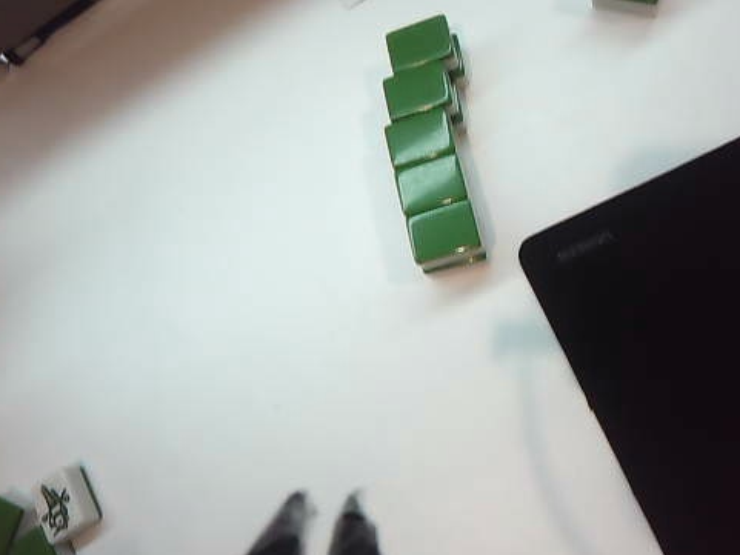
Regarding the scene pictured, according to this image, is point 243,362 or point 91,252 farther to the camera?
point 91,252

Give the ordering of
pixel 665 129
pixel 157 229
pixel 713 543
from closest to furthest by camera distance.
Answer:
pixel 713 543 < pixel 665 129 < pixel 157 229

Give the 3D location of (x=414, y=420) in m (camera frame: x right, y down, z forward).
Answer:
(0.030, 0.095, 0.466)

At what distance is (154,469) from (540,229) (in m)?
0.33

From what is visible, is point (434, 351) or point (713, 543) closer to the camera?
point (713, 543)

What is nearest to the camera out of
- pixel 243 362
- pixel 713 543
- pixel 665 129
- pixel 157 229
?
pixel 713 543

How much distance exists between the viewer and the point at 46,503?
1.702 feet

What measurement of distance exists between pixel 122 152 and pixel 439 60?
0.944 feet

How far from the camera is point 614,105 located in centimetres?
46.3

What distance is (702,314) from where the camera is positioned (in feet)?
1.37

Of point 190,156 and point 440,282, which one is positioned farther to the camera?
point 190,156

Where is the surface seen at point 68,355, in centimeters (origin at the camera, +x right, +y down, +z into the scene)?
(-23.9, 6.2, 56.7)

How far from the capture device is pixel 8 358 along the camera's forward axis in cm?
58.6

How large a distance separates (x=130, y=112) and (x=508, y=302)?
1.185 feet

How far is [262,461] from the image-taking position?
496 millimetres

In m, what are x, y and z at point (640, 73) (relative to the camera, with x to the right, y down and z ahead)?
(0.182, -0.138, 0.461)

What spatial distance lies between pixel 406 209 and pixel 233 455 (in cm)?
21.5

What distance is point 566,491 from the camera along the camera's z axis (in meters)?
0.43

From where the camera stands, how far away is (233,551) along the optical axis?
1.605ft

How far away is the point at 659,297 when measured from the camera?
42.7 cm

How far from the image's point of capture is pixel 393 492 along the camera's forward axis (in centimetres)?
46.1

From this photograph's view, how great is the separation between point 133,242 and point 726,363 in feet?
1.44

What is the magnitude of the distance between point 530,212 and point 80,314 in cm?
36.3
